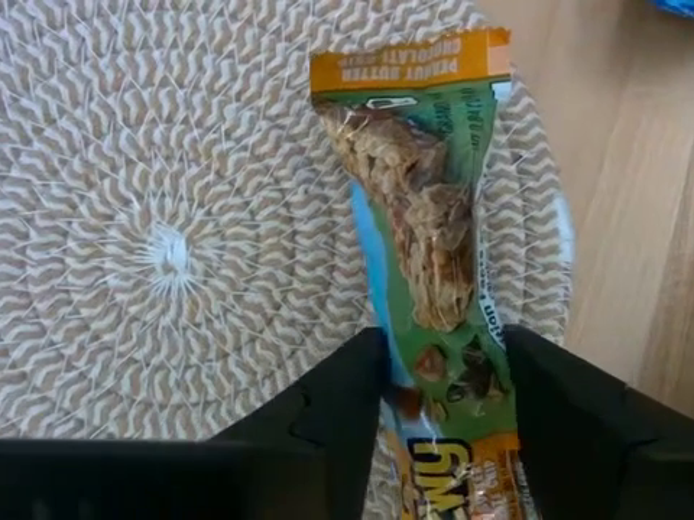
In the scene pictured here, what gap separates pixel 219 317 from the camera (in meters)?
0.113

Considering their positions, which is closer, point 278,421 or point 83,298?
point 278,421

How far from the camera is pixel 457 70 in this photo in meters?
0.087

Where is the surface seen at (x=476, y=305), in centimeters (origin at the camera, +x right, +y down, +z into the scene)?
(2.5, 0.9, 8.8)

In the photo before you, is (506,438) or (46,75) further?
(46,75)

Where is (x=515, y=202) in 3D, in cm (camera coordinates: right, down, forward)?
(4.2, -1.4, 11.3)

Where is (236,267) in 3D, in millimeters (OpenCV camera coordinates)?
(-26, 2, 114)

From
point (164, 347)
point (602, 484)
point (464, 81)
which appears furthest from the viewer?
point (164, 347)

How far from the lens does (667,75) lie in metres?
0.120

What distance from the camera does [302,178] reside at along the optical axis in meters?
0.114

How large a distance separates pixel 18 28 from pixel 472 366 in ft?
0.425

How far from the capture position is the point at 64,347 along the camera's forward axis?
11.3 centimetres

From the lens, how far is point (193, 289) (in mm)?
114

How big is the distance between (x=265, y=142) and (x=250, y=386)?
0.058 metres

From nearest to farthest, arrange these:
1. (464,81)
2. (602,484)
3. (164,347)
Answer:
(602,484) < (464,81) < (164,347)

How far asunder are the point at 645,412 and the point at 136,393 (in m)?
0.104

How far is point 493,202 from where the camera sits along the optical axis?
11.4 cm

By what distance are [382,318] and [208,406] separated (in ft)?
0.163

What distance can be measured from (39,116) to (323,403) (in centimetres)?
10.0

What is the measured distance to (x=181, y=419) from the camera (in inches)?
4.42

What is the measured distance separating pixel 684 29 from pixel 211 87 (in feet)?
0.414

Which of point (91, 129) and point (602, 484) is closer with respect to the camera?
point (602, 484)

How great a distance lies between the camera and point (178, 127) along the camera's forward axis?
11.5 centimetres
